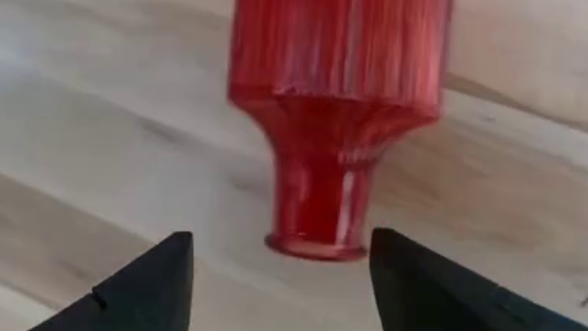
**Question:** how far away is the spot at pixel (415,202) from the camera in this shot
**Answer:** Approximately 0.165 meters.

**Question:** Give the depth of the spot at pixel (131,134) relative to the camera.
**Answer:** Approximately 0.178 meters.

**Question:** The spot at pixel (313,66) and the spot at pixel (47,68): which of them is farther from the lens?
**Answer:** The spot at pixel (47,68).

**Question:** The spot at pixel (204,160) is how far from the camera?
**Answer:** Approximately 0.174 meters.

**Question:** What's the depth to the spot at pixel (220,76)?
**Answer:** Approximately 0.173 meters.

